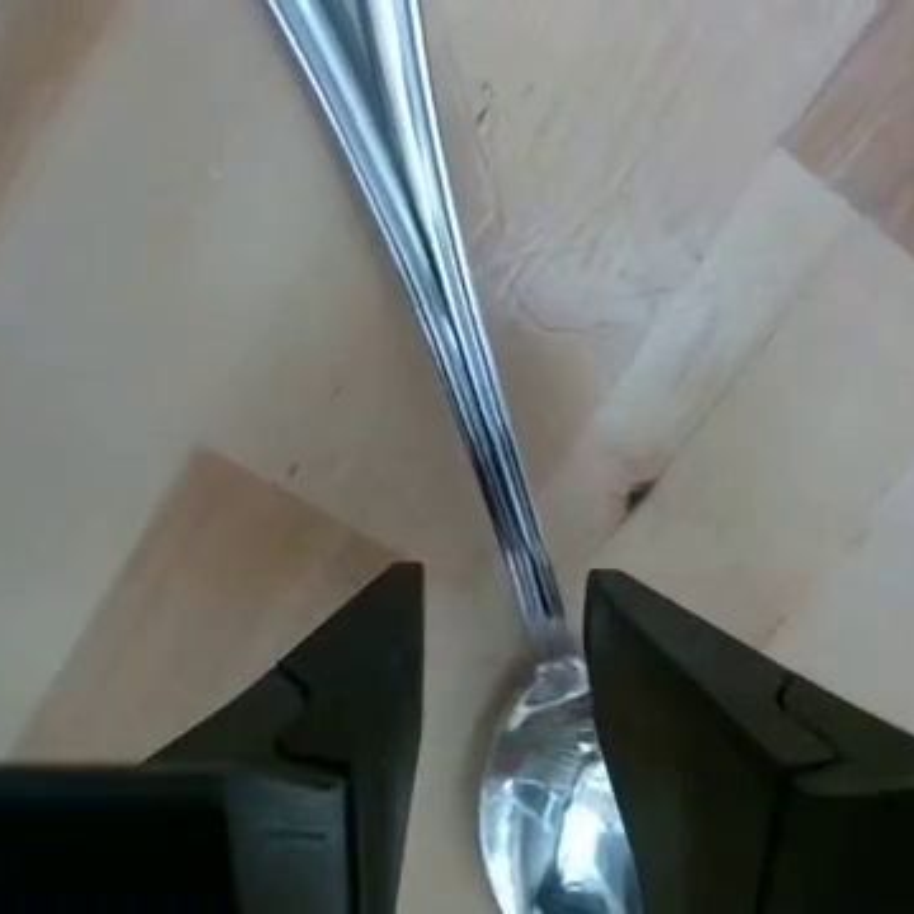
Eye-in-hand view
If crop_x is updated from the metal spoon at pixel (559, 861)'s center x to the metal utensil handle at pixel (394, 151)'s center x, does the crop move toward the right or left? -> left
Would sliding the metal utensil handle at pixel (394, 151) a little leftward in the image bring it nearer to the metal spoon at pixel (559, 861)? -> no
If this photo were rotated 180 degrees, which would then sit nearer the top edge, the metal utensil handle at pixel (394, 151) or the metal spoon at pixel (559, 861)? -> the metal spoon
